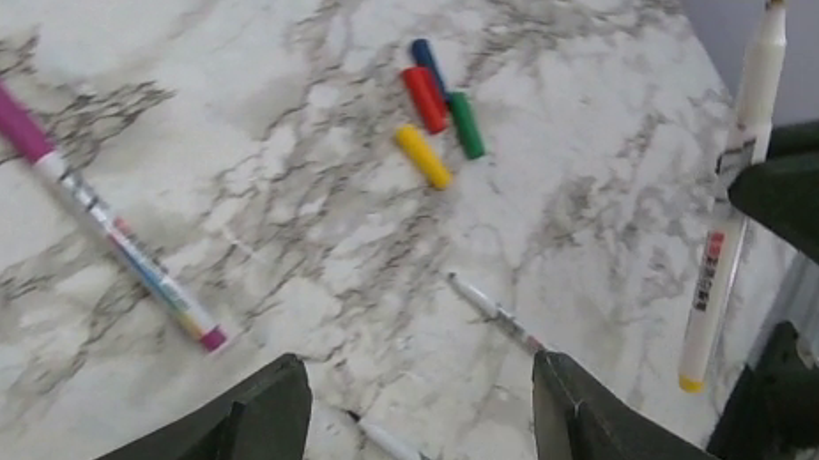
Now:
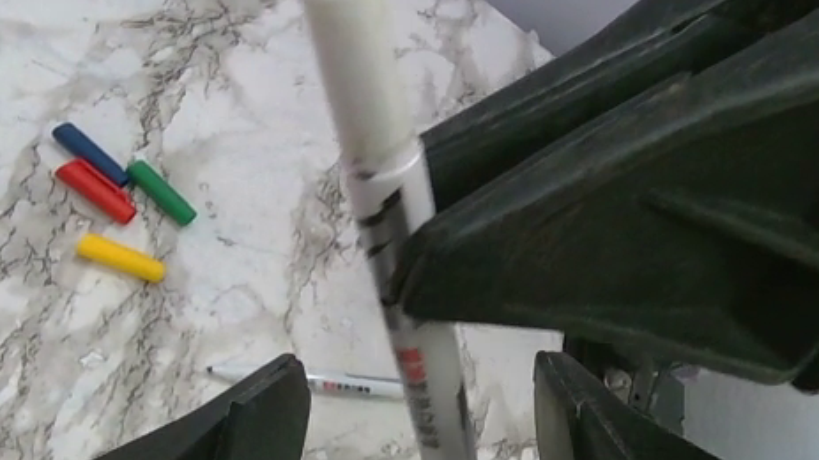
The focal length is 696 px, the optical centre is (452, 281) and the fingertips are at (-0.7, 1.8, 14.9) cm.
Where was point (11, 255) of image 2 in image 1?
[351, 112]
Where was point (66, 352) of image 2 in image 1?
[359, 203]
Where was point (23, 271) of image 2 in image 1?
[354, 128]
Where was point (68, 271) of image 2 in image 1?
[382, 145]
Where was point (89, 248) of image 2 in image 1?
[404, 136]
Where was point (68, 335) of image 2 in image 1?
[365, 191]
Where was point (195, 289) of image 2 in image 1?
[461, 210]
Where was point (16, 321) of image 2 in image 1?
[337, 160]
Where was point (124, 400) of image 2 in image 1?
[384, 262]
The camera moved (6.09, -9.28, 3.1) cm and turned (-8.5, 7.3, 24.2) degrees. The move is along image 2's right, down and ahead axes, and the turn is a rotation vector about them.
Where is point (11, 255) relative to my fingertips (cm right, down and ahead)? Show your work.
Same point in image 1: (351, 112)
Lens distortion: small
Corrected for the turn = (351, 112) rotated by (8.5, -7.3, -24.2) degrees = (165, 74)
Parallax in y = 74 - 255 = -181 px
Pixels from centre = 74 - 281 = -207 px
Depth = (focal length * move down - pixels from centre * move ahead) / parallax = (696 * (-9.28) - (-207) * 3.1) / (-181) = (-6458.88 - (-641.7)) / (-181) = -5817.18 / (-181) = 32.1 cm
Right of the camera ~ -20.6 cm
Down from the camera ~ -1.2 cm
From the fingertips = (right, down, depth) - fingertips = (-20.6, -1.2, 32.1) - (-0.7, 1.8, 14.9) = (-19.9, -3.0, 17.2) cm
Would the fingertips close on that exact spot? no
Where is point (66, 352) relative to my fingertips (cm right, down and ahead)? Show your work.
Same point in image 1: (359, 203)
Lens distortion: small
Corrected for the turn = (359, 203) rotated by (8.5, -7.3, -24.2) degrees = (218, 162)
Parallax in y = 162 - 352 = -190 px
Pixels from centre = 162 - 281 = -119 px
Depth = (focal length * move down - pixels from centre * move ahead) / parallax = (696 * (-9.28) - (-119) * 3.1) / (-190) = (-6458.88 - (-368.9)) / (-190) = -6089.98 / (-190) = 32.1 cm
Right of the camera ~ -18.0 cm
Down from the camera ~ 3.3 cm
From the fingertips = (right, down, depth) - fingertips = (-18.0, 3.3, 32.1) - (-0.7, 1.8, 14.9) = (-17.3, 1.5, 17.2) cm
Would the fingertips close on that exact spot? no
